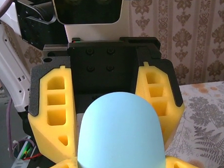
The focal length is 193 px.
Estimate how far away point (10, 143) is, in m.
0.472
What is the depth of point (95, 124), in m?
0.092
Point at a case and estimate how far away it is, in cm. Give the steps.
Location: (120, 150)
Edges: (78, 152), (164, 152)
Apparent size = 164 − 78 = 86 px
Actual size ≈ 3.9 cm
Depth = focal length × actual size ÷ apparent size = 193 × 3.9 ÷ 86 = 8.8 cm
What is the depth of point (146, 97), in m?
0.123
